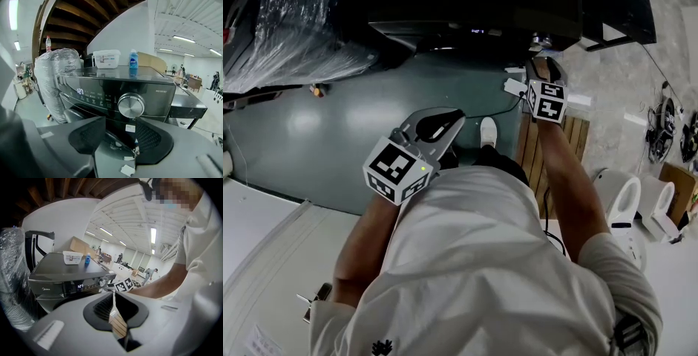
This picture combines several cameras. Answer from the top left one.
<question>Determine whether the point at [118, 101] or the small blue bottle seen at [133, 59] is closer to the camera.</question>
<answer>the point at [118, 101]</answer>
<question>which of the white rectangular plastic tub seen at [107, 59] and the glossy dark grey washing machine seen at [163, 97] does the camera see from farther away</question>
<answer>the white rectangular plastic tub</answer>
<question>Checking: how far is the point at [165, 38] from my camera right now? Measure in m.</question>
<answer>around 2.293 m</answer>
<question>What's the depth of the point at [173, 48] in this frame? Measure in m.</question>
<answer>around 2.610 m</answer>
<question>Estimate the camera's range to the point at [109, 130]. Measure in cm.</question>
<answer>around 20.3 cm</answer>
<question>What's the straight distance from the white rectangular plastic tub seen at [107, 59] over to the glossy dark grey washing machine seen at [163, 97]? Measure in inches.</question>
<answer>around 13.2 in</answer>
